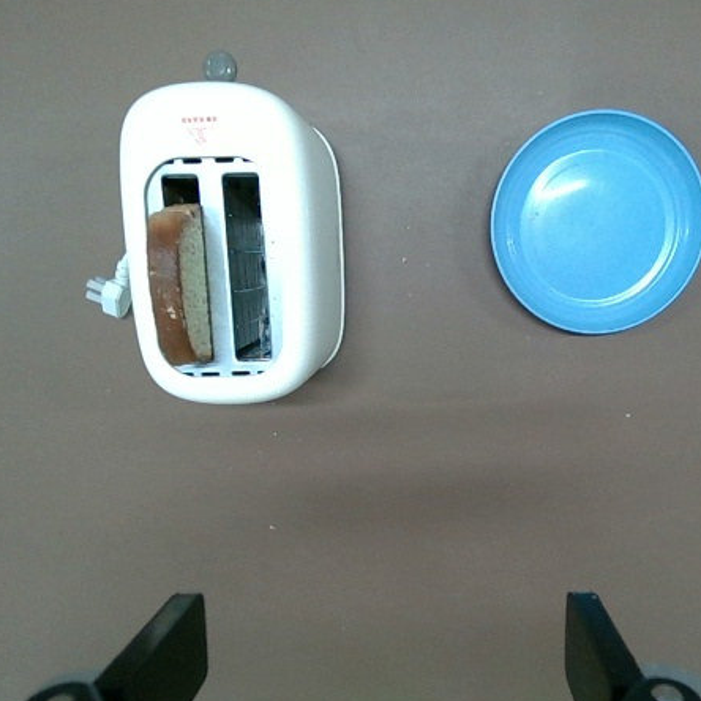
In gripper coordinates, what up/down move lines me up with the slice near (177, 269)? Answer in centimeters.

Up 10.8cm.

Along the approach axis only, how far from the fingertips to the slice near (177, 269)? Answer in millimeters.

216mm.

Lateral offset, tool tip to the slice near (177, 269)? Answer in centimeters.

Left 14.2cm.

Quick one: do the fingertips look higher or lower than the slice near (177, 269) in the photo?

Lower.

